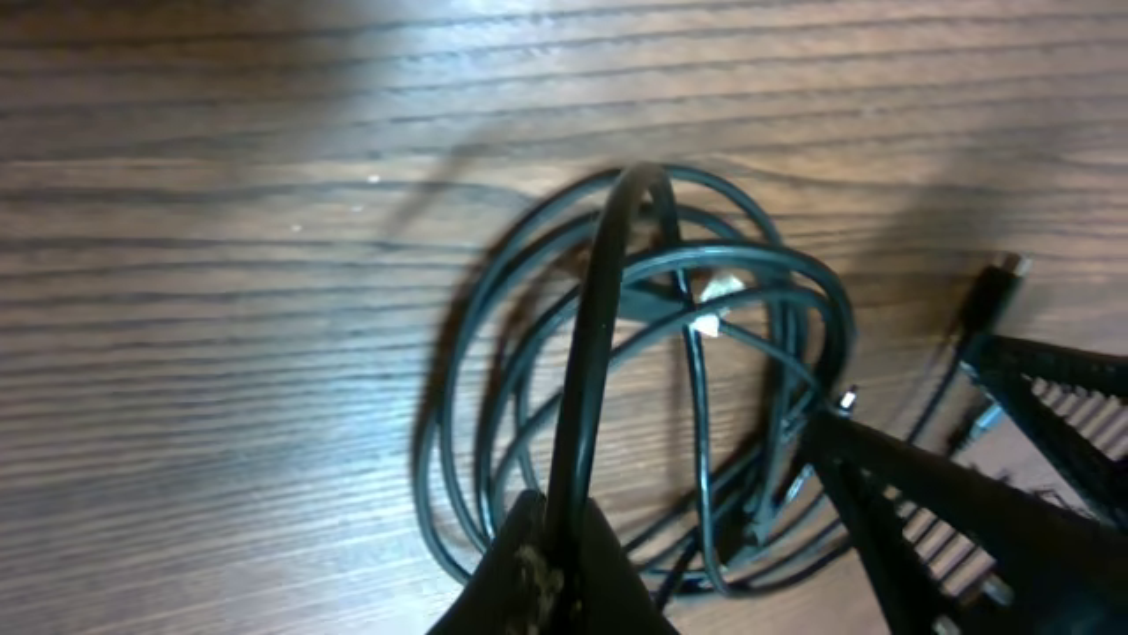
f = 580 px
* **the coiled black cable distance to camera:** 14.6 centimeters
